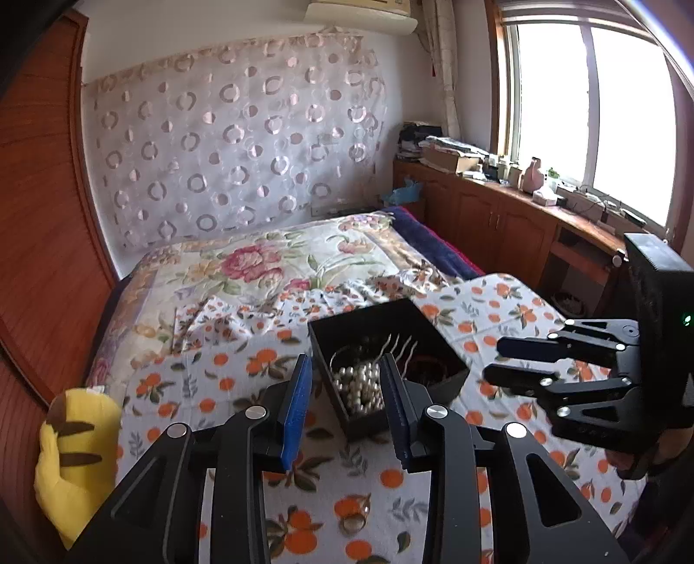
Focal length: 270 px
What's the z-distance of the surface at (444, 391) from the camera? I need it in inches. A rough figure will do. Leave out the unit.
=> 9
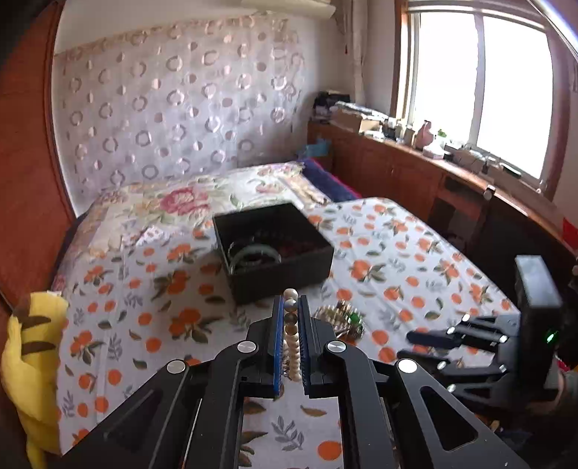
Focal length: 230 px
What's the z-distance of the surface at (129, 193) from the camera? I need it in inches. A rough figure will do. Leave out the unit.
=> 43
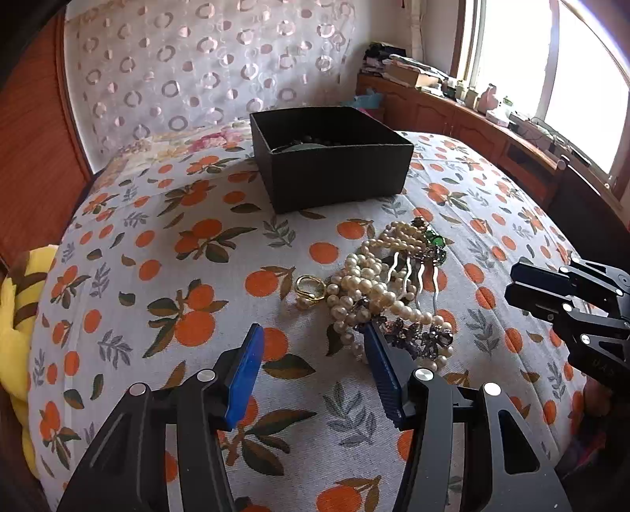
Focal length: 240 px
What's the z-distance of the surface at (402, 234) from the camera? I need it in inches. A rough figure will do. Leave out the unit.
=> 7
